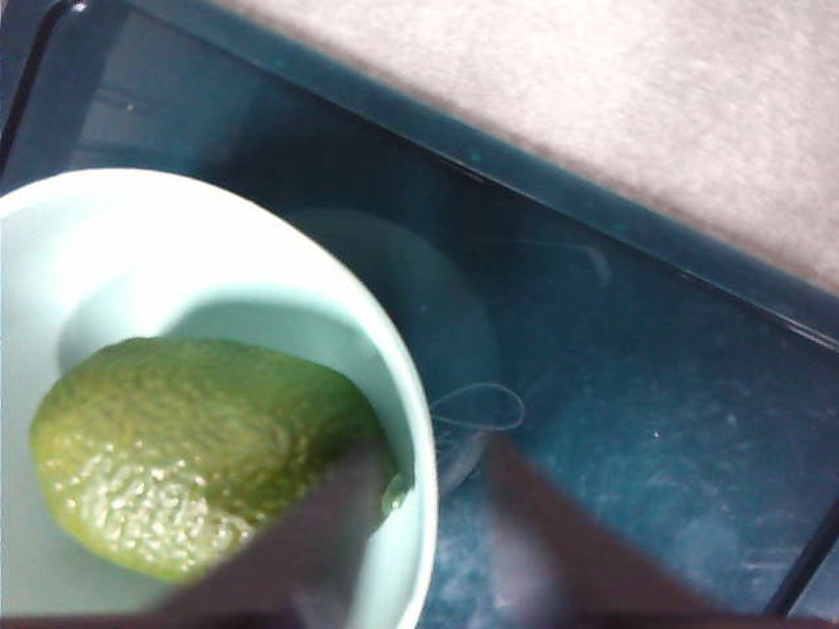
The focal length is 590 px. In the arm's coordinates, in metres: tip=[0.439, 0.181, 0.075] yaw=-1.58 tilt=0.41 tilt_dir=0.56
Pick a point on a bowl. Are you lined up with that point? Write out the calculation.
Bowl: pixel (198, 211)
Spot straight below the gripper: (434, 454)
Error right in the picture: about -0.046 m
Error up in the picture: about 0.049 m
Picture right, in the arm's axes = (cos(yaw), sin(yaw)) = (cos(-1.58), sin(-1.58)) = (-0.009, -1.000)
Picture up, in the arm's axes = (-sin(yaw), cos(yaw)) = (1.000, -0.009)
Move = error right * picture right + error up * picture up = -0.046 * (-0.009, -1.000) + 0.049 * (1.000, -0.009) = (0.049, 0.046) m
Target = tip + move = (0.439, 0.181) + (0.049, 0.046) = (0.488, 0.227) m
Distance to move = sqrt(0.049^2 + 0.046^2) = 0.067 m
Lined up (within 0.02 m)? 0.067 >= 0.02, so no
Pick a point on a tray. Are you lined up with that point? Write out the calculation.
Tray: pixel (629, 395)
Spot straight below the gripper: (434, 454)
Error right in the picture: about 0.042 m
Error up in the picture: about 0.008 m
Picture right, in the arm's axes = (cos(yaw), sin(yaw)) = (cos(-1.58), sin(-1.58)) = (-0.009, -1.000)
Picture up, in the arm's axes = (-sin(yaw), cos(yaw)) = (1.000, -0.009)
Move = error right * picture right + error up * picture up = 0.042 * (-0.009, -1.000) + 0.008 * (1.000, -0.009) = (0.008, -0.042) m
Target = tip + move = (0.439, 0.181) + (0.008, -0.042) = (0.447, 0.139) m
Distance to move = sqrt(0.008^2 + (-0.042)^2) = 0.043 m
Lined up (within 0.02 m)? 0.043 >= 0.02, so no
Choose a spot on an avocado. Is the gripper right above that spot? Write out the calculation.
Avocado: pixel (185, 459)
Spot straight below the gripper: (434, 454)
Error right in the picture: about -0.044 m
Error up in the picture: about 0.002 m
Picture right, in the arm's axes = (cos(yaw), sin(yaw)) = (cos(-1.58), sin(-1.58)) = (-0.009, -1.000)
Picture up, in the arm's axes = (-sin(yaw), cos(yaw)) = (1.000, -0.009)
Move = error right * picture right + error up * picture up = -0.044 * (-0.009, -1.000) + 0.002 * (1.000, -0.009) = (0.002, 0.044) m
Target = tip + move = (0.439, 0.181) + (0.002, 0.044) = (0.441, 0.225) m
Distance to move = sqrt(0.002^2 + 0.044^2) = 0.044 m
Lined up (within 0.02 m)? 0.044 >= 0.02, so no
